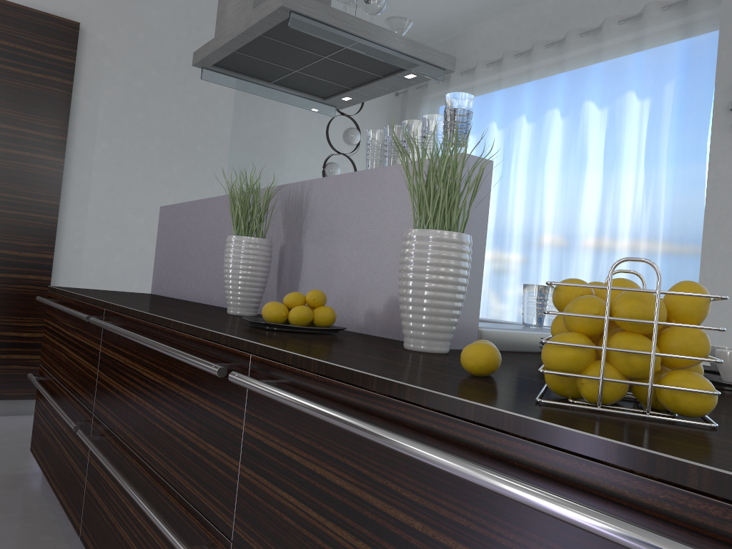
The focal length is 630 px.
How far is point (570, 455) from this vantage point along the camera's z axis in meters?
0.59

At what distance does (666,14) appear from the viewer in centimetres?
427

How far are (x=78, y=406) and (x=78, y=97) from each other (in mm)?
2622

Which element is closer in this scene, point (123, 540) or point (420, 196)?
point (420, 196)

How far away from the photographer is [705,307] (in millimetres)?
731

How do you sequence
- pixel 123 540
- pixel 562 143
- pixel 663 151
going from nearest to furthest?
pixel 123 540 → pixel 663 151 → pixel 562 143

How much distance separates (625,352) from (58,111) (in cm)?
411

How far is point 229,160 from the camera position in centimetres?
562

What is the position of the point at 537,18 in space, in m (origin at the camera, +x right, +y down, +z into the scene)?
(1.43, -2.14, 5.28)

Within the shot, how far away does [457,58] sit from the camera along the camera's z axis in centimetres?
604

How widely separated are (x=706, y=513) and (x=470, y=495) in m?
0.25

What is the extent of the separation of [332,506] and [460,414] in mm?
297

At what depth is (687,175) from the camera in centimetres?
401

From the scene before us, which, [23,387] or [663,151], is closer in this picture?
[23,387]

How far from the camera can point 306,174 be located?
6.07m

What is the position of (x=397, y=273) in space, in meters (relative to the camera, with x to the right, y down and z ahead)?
(0.08, 0.00, 1.59)

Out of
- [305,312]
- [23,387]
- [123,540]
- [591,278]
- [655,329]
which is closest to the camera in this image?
[655,329]

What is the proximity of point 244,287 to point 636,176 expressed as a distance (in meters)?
3.29

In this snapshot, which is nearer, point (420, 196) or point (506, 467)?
point (506, 467)

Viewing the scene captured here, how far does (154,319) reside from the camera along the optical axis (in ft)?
5.32

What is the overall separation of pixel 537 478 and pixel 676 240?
3.89 m

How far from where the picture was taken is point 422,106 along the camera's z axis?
20.8 ft

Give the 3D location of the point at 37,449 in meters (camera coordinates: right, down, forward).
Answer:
(-1.44, 0.76, 2.77)
